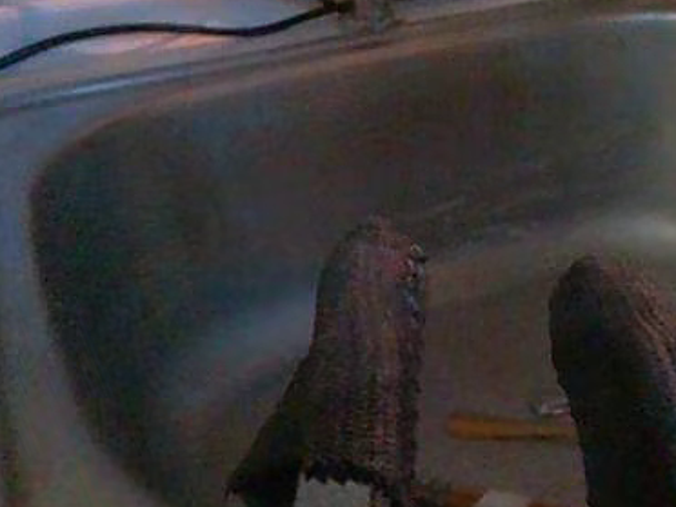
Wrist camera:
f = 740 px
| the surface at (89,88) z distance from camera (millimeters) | 404 |
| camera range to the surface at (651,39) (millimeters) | 492 |
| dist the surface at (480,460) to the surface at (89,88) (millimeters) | 286 |
